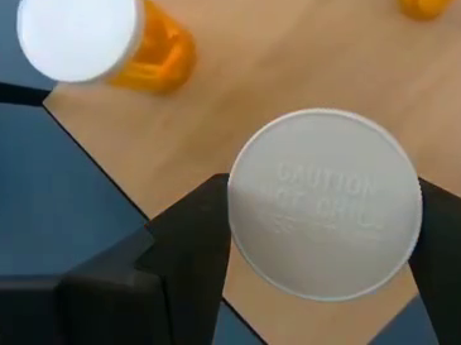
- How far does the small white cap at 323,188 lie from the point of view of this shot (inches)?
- about 3.5 inches
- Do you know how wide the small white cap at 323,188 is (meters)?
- about 0.042 meters
